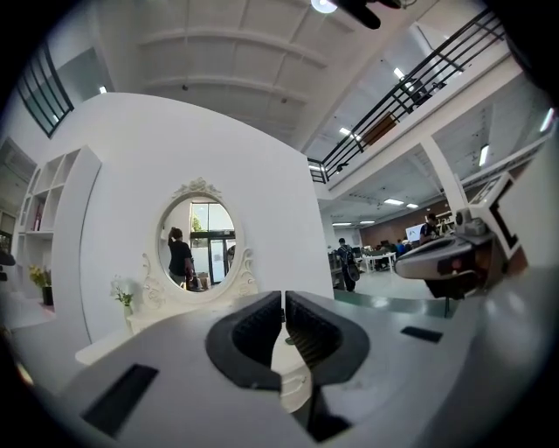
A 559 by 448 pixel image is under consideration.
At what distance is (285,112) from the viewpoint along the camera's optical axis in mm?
3845

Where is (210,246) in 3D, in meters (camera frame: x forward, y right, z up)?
(0.707, -0.409, -0.125)

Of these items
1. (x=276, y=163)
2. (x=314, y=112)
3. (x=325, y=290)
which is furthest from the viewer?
(x=314, y=112)

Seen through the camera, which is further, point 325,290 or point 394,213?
point 394,213

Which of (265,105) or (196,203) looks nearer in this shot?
(196,203)

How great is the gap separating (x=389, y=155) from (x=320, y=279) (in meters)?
2.763

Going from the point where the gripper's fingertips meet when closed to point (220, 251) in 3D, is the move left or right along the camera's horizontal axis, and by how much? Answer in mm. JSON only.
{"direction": "left", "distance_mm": 360}

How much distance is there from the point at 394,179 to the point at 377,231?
11.996 feet

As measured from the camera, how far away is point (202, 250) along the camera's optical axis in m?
0.682

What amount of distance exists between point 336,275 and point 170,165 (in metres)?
4.688

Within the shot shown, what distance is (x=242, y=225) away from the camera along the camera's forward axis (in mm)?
754

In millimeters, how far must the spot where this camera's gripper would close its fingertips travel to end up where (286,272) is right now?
771

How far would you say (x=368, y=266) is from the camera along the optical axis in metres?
5.342

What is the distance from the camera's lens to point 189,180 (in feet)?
2.453

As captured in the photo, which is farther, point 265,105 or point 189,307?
point 265,105

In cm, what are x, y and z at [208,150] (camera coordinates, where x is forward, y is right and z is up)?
(85.7, -56.0, 56.8)

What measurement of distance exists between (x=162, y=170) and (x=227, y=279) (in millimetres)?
852

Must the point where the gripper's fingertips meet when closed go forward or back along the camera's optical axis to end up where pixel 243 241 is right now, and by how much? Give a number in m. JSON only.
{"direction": "forward", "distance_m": 0.621}

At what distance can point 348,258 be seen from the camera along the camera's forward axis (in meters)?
3.364

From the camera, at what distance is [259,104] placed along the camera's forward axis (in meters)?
3.449

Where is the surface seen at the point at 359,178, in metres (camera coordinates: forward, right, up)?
(2.691, 1.804, 1.060)

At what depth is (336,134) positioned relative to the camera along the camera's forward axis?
13.114 ft

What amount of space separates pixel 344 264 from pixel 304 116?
514.8cm

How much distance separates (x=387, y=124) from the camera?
2086 mm

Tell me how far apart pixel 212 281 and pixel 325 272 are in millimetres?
778

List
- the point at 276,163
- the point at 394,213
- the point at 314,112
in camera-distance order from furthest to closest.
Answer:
the point at 394,213 > the point at 314,112 > the point at 276,163

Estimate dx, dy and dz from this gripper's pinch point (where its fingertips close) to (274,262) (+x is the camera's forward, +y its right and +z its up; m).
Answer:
(0.718, -0.050, -0.187)
